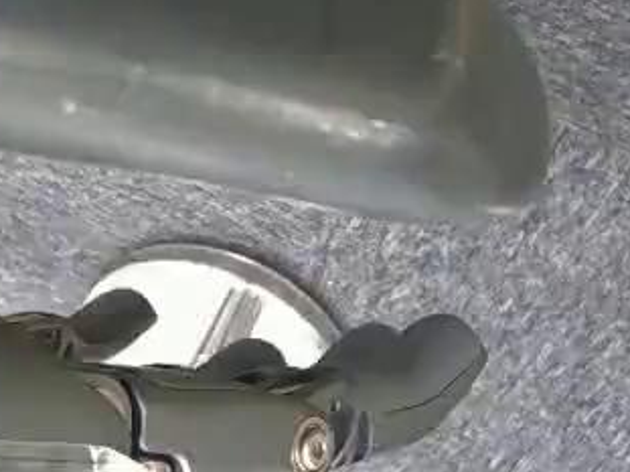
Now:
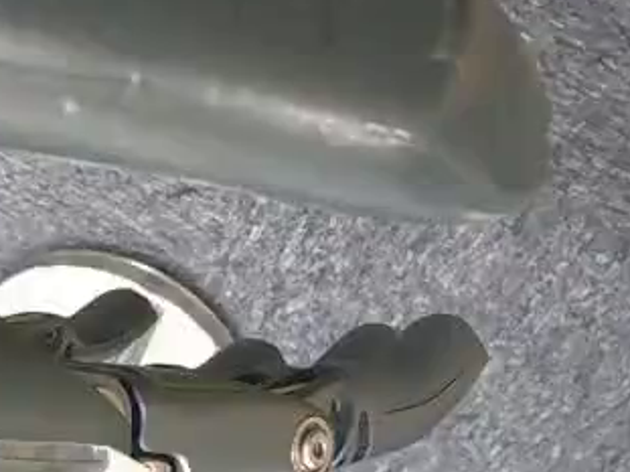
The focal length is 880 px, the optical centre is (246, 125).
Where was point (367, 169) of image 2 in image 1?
moved
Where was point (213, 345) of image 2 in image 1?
[317, 336]
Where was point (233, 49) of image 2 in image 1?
moved
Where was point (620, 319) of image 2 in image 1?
out of view
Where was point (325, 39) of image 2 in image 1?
moved
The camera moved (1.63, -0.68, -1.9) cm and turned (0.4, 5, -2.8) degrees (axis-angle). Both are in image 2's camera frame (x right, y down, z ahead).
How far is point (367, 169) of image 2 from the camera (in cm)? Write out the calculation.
In image 1: it moved, so can't triangulate
Depth by eye ≈ 12.5 cm
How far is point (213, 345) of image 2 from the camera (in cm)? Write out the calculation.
In image 1: (317, 336)
Lens distortion: small
Corrected for the turn = (317, 336) rotated by (-0.4, -5, 2.8) degrees = (230, 343)
Parallax in x = 230 − 213 = 17 px
Pixels from centre = 230 − 246 = -16 px
Depth = (focal length × move right − pixels from centre × move ahead) ÷ parallax = (880 × 1.63 − (-16) × (-1.9)) ÷ 17 = (1434.4 − 30.4) ÷ 17 = 1404 ÷ 17 = 82.6 cm
